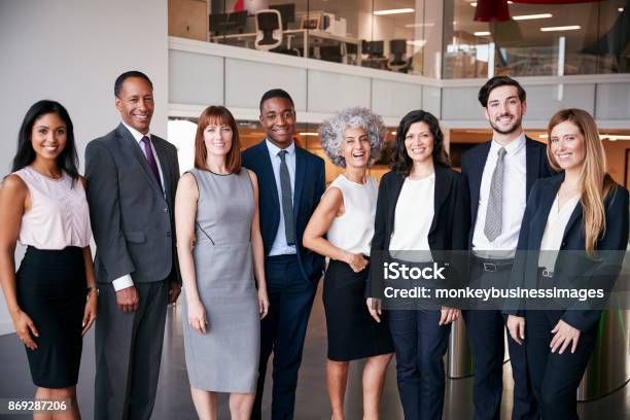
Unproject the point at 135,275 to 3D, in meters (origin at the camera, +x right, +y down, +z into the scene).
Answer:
(-0.97, 0.35, 3.77)

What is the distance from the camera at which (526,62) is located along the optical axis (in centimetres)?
1399

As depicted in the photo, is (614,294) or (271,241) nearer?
(271,241)

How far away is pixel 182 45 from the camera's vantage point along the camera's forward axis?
31.0ft

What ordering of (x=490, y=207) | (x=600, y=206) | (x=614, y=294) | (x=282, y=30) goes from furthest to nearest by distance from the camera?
(x=282, y=30)
(x=614, y=294)
(x=490, y=207)
(x=600, y=206)

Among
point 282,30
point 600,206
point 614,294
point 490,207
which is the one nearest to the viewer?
point 600,206

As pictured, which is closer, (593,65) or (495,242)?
(495,242)

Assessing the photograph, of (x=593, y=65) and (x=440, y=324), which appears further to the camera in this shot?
(x=593, y=65)

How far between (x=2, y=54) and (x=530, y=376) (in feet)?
20.8

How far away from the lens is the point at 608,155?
20.2m

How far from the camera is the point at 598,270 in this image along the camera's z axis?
323cm

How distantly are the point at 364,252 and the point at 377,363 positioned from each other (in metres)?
0.65

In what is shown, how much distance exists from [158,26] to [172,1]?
0.79 m

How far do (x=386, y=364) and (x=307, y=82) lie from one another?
8402mm

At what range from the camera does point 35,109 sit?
3.41 m

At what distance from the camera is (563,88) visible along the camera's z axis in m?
13.5

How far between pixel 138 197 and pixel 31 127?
65cm

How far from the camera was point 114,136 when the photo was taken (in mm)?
3811

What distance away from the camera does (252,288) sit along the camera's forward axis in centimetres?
375

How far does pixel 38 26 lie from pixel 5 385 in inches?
158

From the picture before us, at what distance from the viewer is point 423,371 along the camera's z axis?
12.0 ft

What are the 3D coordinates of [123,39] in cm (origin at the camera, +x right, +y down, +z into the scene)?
(-230, -204, 834)

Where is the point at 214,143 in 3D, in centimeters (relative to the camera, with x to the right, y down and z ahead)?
(-52, -34, 361)
